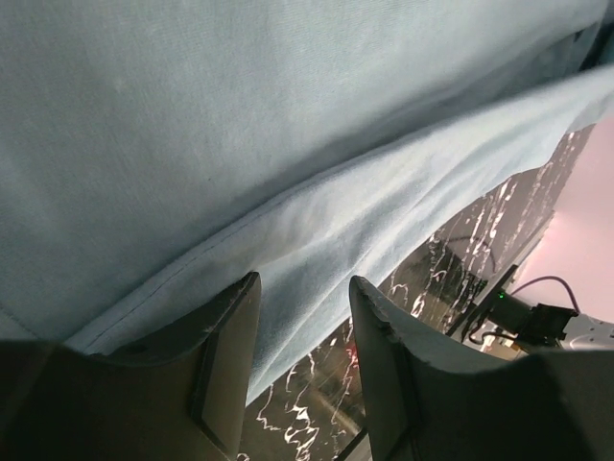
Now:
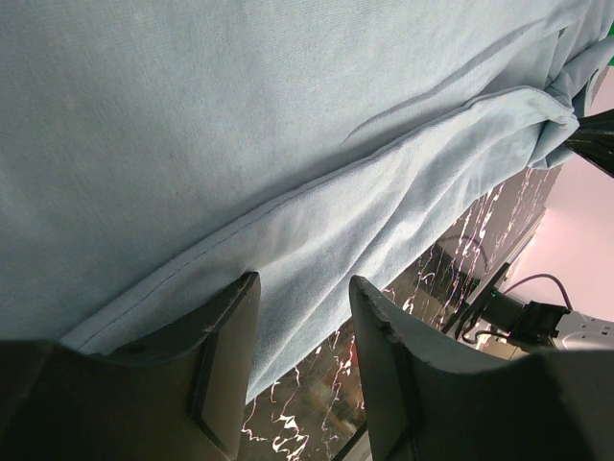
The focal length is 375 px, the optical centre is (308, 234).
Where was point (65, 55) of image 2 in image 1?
[119, 39]
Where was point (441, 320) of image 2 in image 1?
[449, 320]
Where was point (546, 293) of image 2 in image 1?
[553, 295]
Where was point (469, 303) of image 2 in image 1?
[477, 303]
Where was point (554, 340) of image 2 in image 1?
[561, 342]
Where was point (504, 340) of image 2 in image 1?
[510, 342]
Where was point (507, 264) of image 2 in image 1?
[515, 266]
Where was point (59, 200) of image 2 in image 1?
[104, 180]
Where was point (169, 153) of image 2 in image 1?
[206, 138]
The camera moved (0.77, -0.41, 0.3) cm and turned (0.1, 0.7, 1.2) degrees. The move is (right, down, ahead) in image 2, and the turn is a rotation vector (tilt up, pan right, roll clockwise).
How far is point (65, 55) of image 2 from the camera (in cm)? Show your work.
Same point in image 1: (119, 39)
Lens distortion: small
Without the rotation = (119, 39) rotated by (-0.1, -0.7, -1.2) degrees = (109, 43)
Parallax in x = 109 − 65 = 44 px
Pixels from centre = 109 − 308 = -199 px
Depth = (focal length × move right − pixels from centre × move ahead) ÷ parallax = (375 × 0.77 − (-199) × 0.3) ÷ 44 = (288.75 − (-59.7)) ÷ 44 = 348.45 ÷ 44 = 7.9 cm
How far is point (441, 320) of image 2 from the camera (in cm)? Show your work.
Same point in image 1: (449, 320)
Lens distortion: small
Without the rotation = (449, 320) rotated by (-0.1, -0.7, -1.2) degrees = (446, 317)
Parallax in x = 446 − 441 = 5 px, too small to triangulate
Depth ≈ 53.2 cm
